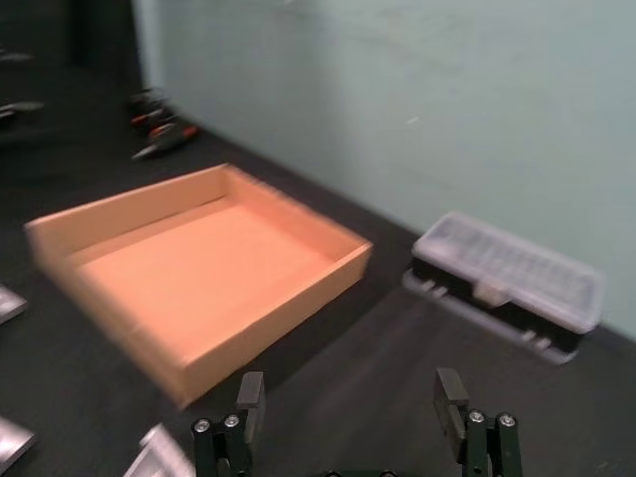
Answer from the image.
From the lens, the cardboard box near (277, 316) is about 31 centimeters away.
From the lens, point (596, 394) is about 33 centimeters away.
From the lens, point (23, 12) is about 82 centimeters away.
From the lens, point (312, 115) is about 87 centimeters away.
From the lens, point (236, 420) is about 14 centimeters away.
From the lens, point (447, 190) is about 74 centimeters away.
The estimated distance from the cardboard box near (277, 316) to point (236, 420) is 17 centimeters.
Seen from the camera, point (153, 72) lies at a depth of 112 centimeters.
